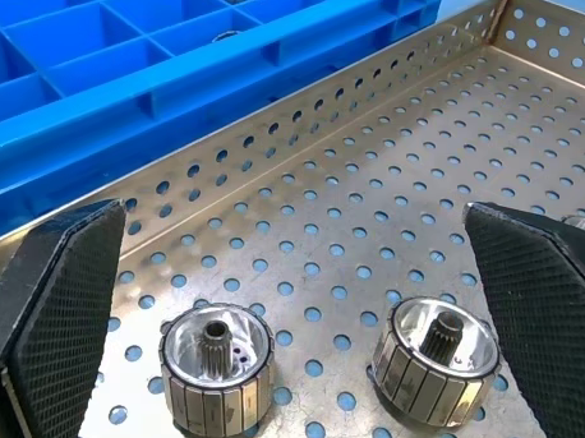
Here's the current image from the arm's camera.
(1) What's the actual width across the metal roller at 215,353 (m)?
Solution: 0.035
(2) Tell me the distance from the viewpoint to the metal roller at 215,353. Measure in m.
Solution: 0.155
